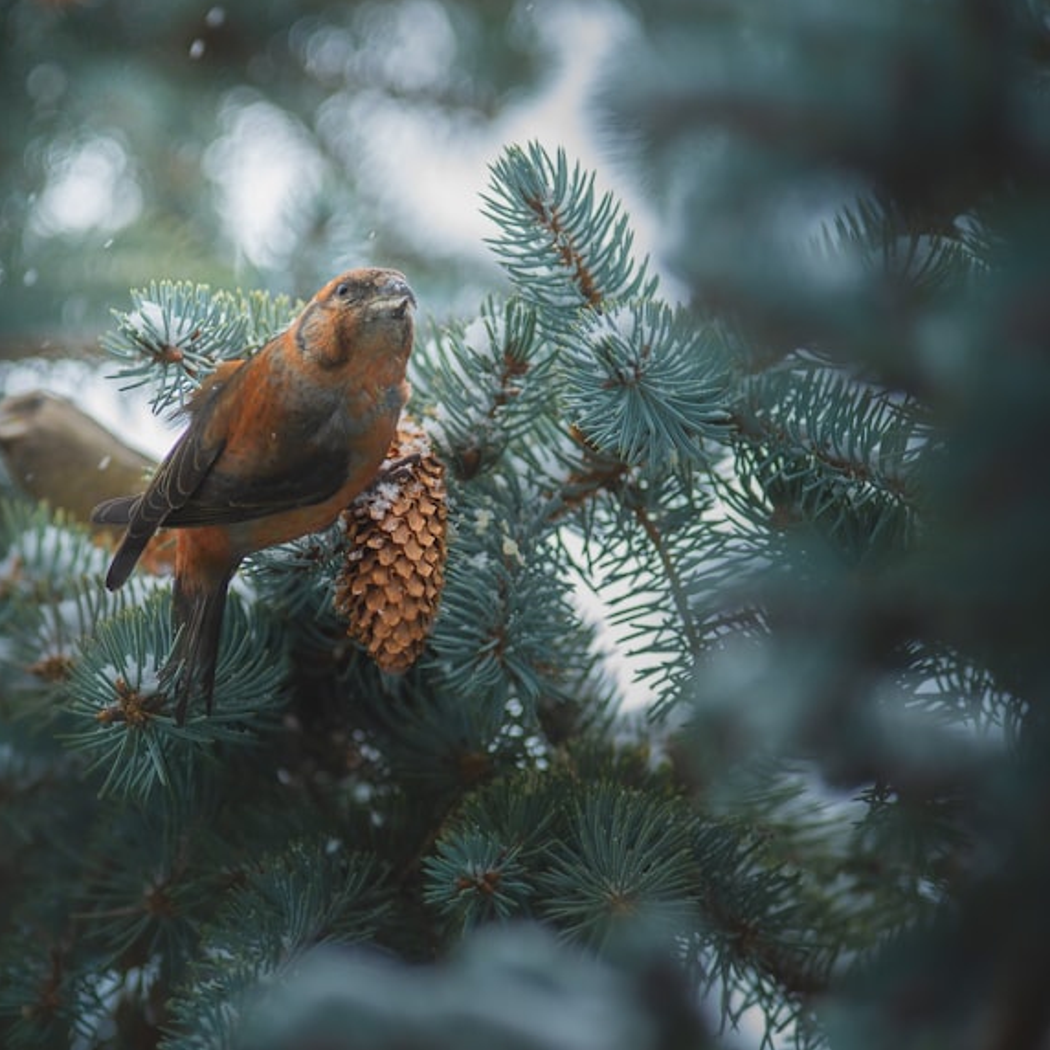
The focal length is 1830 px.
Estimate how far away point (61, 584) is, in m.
0.68
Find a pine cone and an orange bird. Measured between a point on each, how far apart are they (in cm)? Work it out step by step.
Pine cone: at (395, 553), depth ≈ 59.4 cm
Orange bird: at (270, 456), depth ≈ 59.3 cm
Offset across the image ≈ 5.1 cm
Depth offset = 59.4 - 59.3 = 0.1 cm
Straight-line distance = √(offset across the image² + depth offset²) = √(5.1² + 0.1²) = 5.1 cm
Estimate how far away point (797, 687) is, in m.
0.37
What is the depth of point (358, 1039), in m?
0.35
